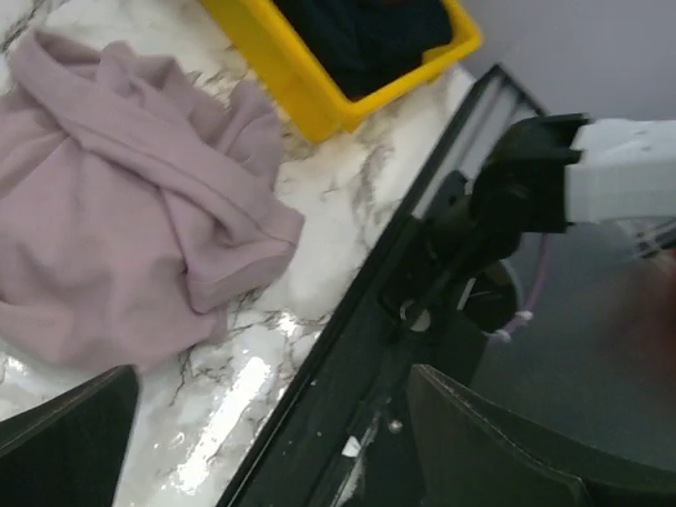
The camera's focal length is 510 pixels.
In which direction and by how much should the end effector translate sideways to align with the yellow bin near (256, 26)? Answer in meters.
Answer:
0.02 meters to the left
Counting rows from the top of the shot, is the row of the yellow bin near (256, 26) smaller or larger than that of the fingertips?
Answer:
smaller
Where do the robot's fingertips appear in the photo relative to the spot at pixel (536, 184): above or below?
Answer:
below
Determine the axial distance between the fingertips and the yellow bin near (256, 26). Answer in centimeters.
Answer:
roughly 38 centimeters
